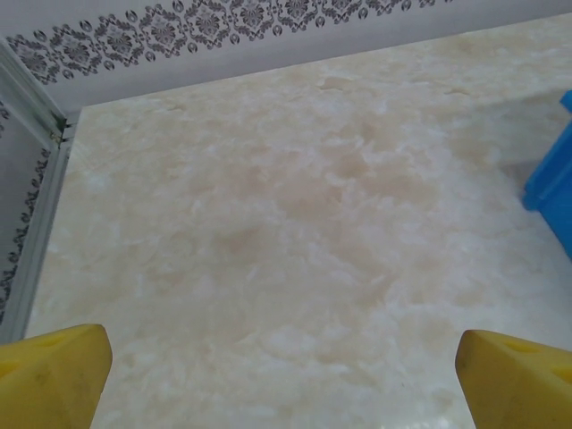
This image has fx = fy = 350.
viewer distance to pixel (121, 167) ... 44 cm
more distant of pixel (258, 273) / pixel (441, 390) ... pixel (258, 273)
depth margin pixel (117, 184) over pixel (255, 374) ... 13 cm
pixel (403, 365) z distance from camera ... 28 cm
